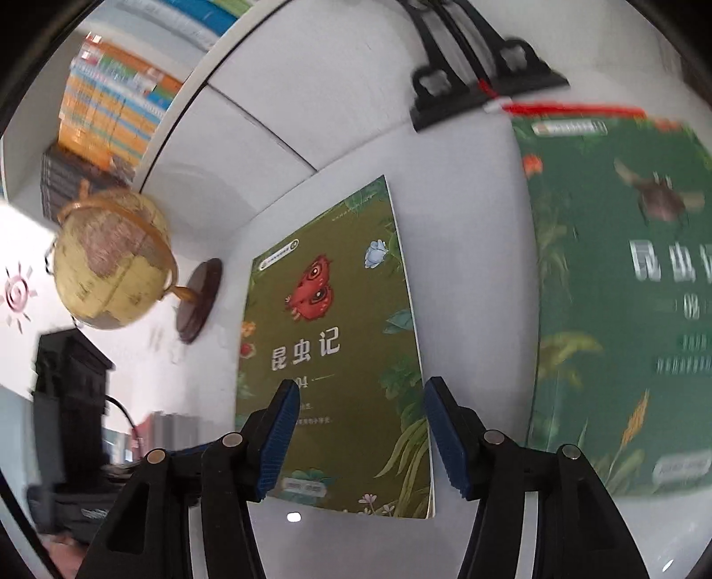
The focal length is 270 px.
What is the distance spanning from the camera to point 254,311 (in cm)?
23.7

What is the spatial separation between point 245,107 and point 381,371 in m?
0.277

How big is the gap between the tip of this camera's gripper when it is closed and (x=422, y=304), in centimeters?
5.6

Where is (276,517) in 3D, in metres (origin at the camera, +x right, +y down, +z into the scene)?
(-0.058, 0.144, 0.147)

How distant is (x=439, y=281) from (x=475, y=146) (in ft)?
0.370

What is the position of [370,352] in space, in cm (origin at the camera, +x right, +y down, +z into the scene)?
(0.6, 2.1, 14.5)

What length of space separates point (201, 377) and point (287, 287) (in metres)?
0.178

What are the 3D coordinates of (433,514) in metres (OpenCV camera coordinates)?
(0.034, 0.093, 0.098)

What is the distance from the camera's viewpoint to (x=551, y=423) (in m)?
0.080

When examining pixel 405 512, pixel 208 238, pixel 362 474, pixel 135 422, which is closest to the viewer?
pixel 405 512

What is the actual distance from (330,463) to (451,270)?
0.124 m

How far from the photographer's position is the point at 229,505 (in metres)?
0.048

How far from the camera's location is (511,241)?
12.4 centimetres

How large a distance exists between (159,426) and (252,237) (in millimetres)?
262

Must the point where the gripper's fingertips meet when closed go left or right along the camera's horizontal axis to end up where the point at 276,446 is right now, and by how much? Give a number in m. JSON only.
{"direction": "left", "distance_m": 0.029}

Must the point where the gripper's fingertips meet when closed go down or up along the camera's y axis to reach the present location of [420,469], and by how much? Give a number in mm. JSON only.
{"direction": "down", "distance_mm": 32}

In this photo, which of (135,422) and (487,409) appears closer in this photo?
(487,409)

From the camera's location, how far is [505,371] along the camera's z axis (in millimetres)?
107

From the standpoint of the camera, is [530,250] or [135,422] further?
[135,422]

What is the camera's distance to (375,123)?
226mm

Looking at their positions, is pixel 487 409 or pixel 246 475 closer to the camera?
pixel 246 475

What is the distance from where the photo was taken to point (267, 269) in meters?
0.254

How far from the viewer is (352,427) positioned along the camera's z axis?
134 millimetres

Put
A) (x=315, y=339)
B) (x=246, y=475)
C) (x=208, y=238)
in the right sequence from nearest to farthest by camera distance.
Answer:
(x=246, y=475)
(x=315, y=339)
(x=208, y=238)

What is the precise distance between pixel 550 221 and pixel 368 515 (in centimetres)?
16.9

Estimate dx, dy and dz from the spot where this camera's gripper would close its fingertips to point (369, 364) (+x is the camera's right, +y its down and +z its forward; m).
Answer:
(0.004, -0.010, 0.014)

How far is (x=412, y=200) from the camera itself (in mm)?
177
